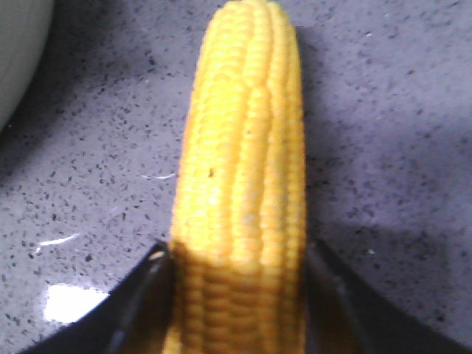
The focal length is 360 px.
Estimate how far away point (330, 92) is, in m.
0.168
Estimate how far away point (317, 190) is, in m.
0.158
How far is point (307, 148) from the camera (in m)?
0.163
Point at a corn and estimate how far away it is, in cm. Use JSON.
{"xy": [238, 230], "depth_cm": 11.0}
